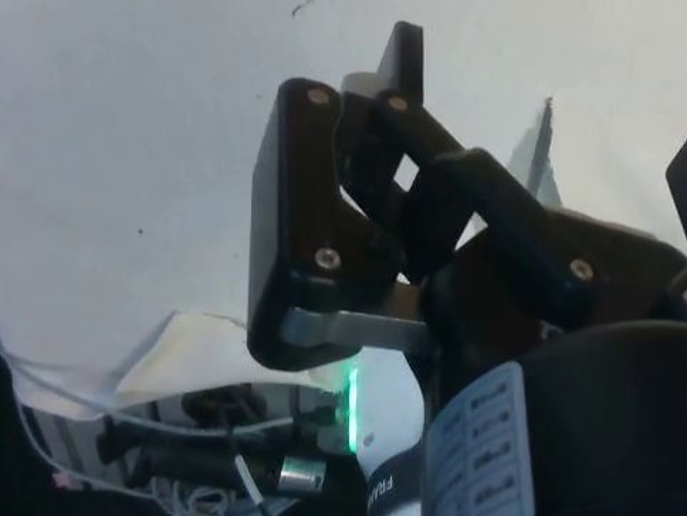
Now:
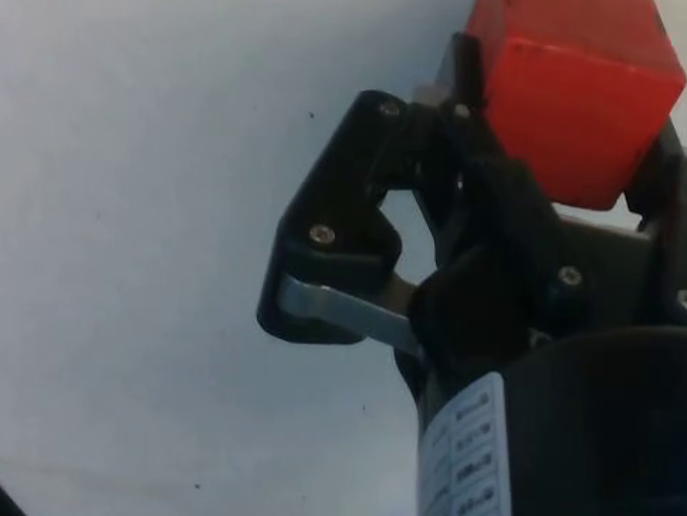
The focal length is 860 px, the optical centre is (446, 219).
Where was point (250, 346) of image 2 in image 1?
[236, 99]
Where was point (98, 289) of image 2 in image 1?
[112, 16]
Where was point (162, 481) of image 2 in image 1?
[108, 221]
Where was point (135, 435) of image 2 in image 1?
[98, 171]
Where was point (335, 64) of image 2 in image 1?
out of view
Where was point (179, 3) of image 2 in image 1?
out of view
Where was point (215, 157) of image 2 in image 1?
out of view
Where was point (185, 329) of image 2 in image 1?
[181, 71]
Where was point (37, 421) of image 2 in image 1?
[4, 142]
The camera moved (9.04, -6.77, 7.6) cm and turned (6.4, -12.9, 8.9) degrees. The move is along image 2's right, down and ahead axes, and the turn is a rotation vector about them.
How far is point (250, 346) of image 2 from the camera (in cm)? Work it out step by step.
Same point in image 1: (236, 99)
Lens distortion: small
Corrected for the turn = (236, 99) rotated by (-6.4, 12.9, -8.9) degrees = (426, 216)
Disparity in x = 426 - 250 = 176 px
Pixels from centre = 426 - 446 = -20 px
Depth = (focal length · move right - pixels from centre · move ahead) / disparity = (860 · 9.04 - (-20) · 7.6) / 176 = (7774.4 - (-152)) / 176 = 7926.4 / 176 = 45.0 cm
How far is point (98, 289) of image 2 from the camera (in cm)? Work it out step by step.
Same point in image 1: (112, 16)
Lens distortion: small
Corrected for the turn = (112, 16) rotated by (-6.4, 12.9, -8.9) degrees = (306, 160)
Disparity in x = 306 - 98 = 208 px
Pixels from centre = 306 - 446 = -140 px
Depth = (focal length · move right - pixels from centre · move ahead) / disparity = (860 · 9.04 - (-140) · 7.6) / 208 = (7774.4 - (-1064)) / 208 = 8838.4 / 208 = 42.5 cm
